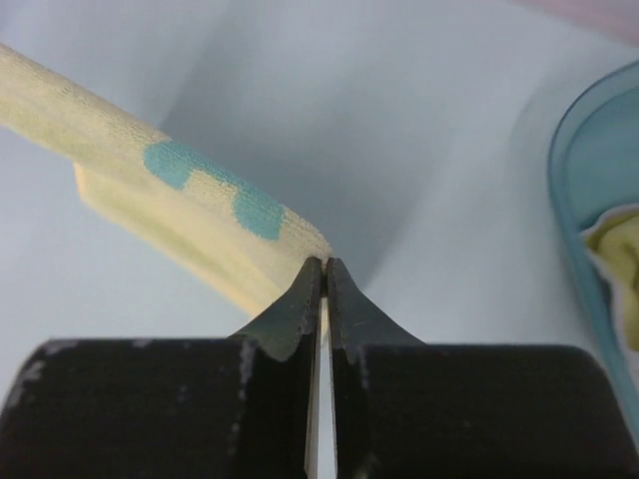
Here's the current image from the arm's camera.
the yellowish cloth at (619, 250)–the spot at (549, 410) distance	34 cm.
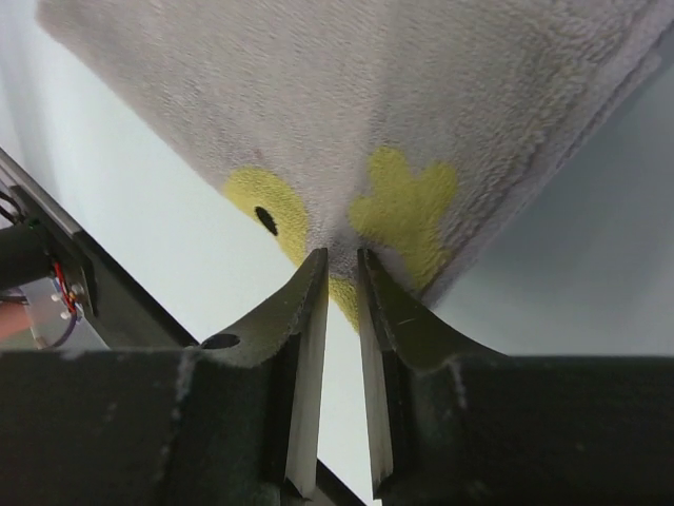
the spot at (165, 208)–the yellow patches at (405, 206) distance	18 cm.
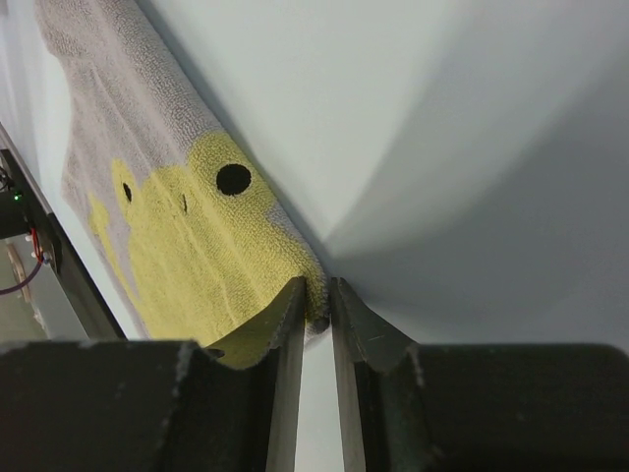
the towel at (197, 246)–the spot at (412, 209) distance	12 cm.
